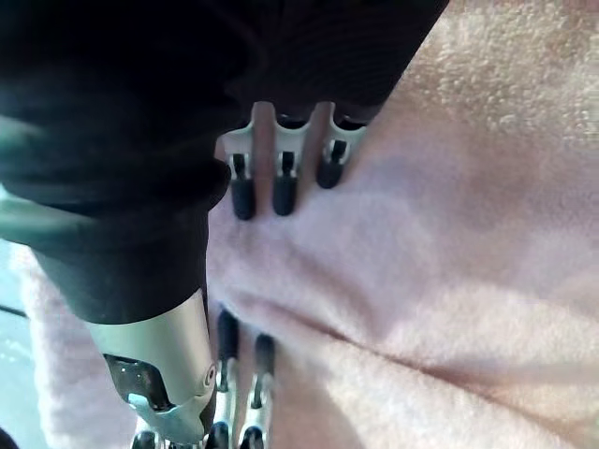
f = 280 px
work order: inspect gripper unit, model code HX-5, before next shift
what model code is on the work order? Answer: HX-5
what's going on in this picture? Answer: metal robot fingers with black tips are resting on or reaching over a soft, pinkish fabric with some folds in it.
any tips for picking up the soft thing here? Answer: pinch a fold of the fabric gently between the fingertips and lift slowly so it doesn't snag.
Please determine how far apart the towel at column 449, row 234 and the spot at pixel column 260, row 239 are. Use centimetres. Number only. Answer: 11.1
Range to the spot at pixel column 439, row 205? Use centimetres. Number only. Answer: 16.2
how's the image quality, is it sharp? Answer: it's a bit soft and blurry, with dark shadow on the upper left and brighter light on the right.
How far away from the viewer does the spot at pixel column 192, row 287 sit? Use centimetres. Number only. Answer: 8.1
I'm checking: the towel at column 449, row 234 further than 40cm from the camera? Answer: No.
